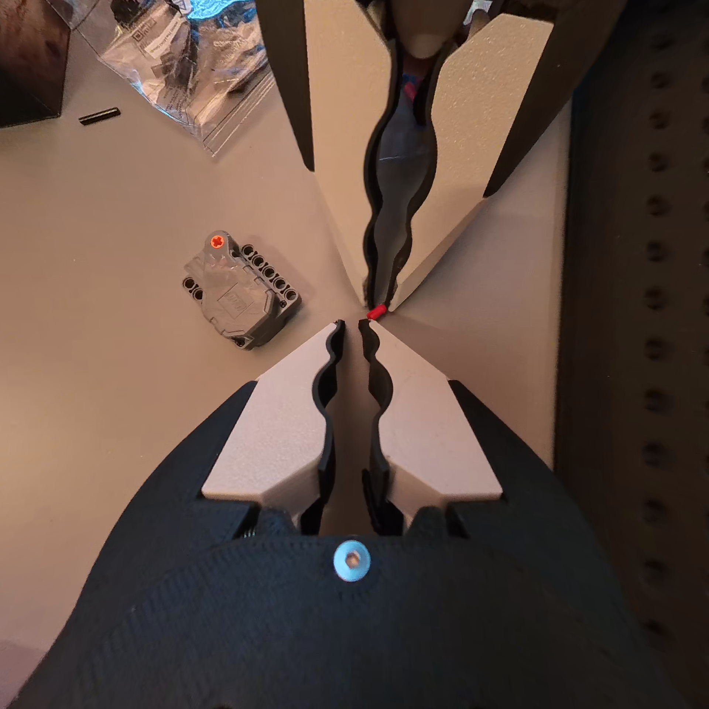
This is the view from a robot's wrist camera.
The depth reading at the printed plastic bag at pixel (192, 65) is 6.8 inches.
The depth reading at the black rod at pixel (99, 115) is 7.0 inches.
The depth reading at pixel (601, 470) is 4.9 inches.
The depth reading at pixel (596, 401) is 5.1 inches.
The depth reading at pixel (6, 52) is 6.1 inches.
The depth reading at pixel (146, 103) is 7.1 inches.
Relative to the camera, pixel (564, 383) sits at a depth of 5.5 inches.
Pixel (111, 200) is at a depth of 6.8 inches.
